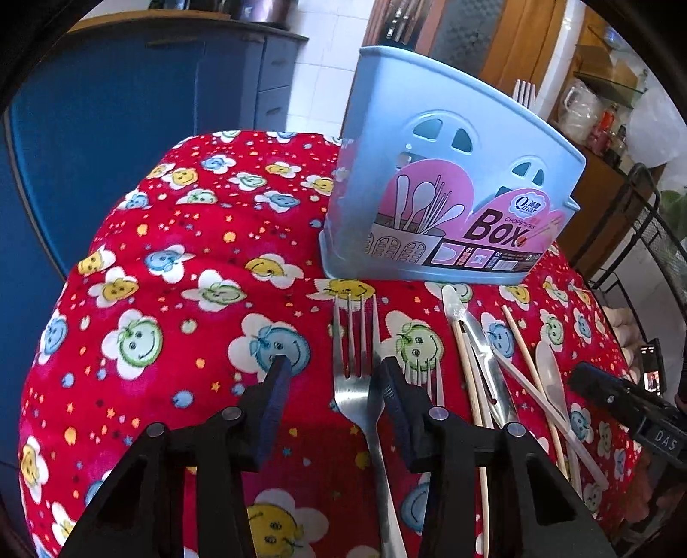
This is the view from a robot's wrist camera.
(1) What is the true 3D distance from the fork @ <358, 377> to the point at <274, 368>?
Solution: 4.3 centimetres
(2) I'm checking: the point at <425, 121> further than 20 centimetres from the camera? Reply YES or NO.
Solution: NO
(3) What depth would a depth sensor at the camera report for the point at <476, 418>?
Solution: 11.5 centimetres
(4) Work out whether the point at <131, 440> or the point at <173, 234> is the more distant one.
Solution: the point at <173, 234>
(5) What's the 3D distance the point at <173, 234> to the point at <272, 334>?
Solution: 12.2 centimetres
